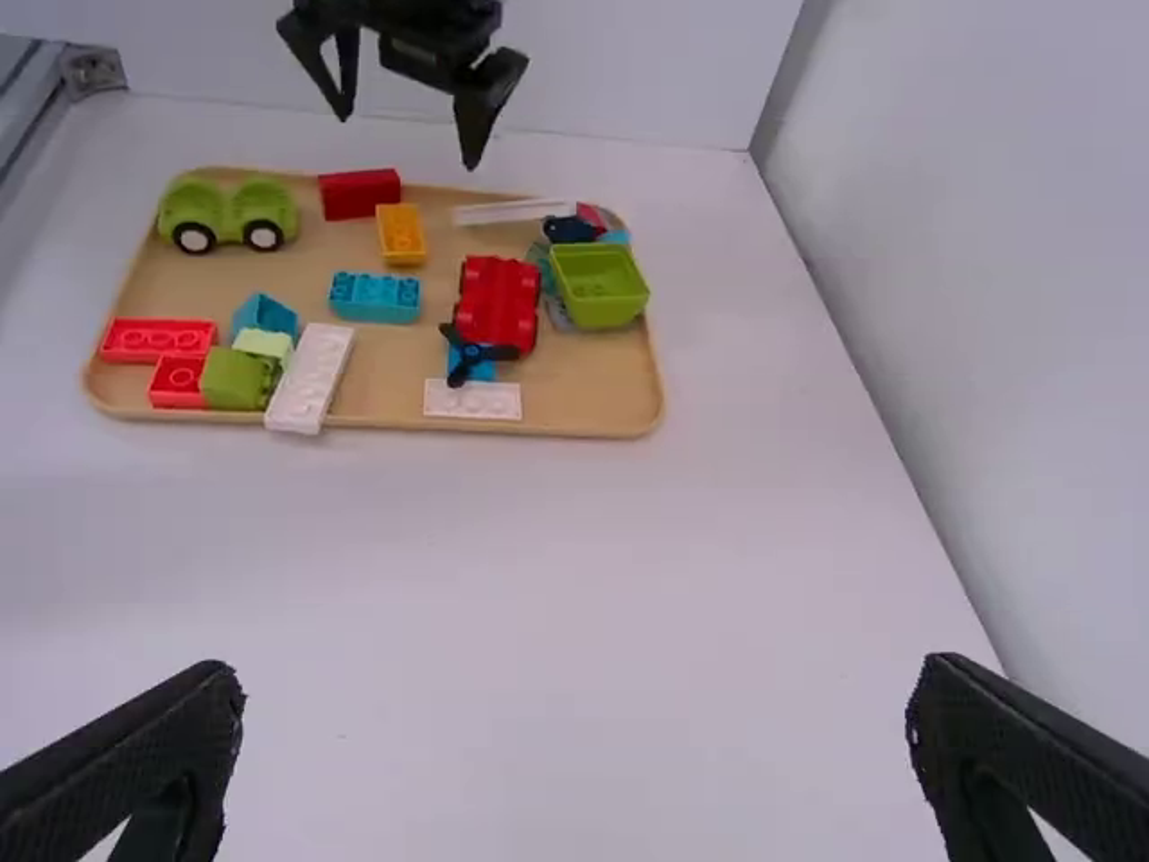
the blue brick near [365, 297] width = 3 cm
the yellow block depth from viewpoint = 56 cm
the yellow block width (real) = 3 cm
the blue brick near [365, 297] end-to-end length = 6 cm
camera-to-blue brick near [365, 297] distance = 51 cm
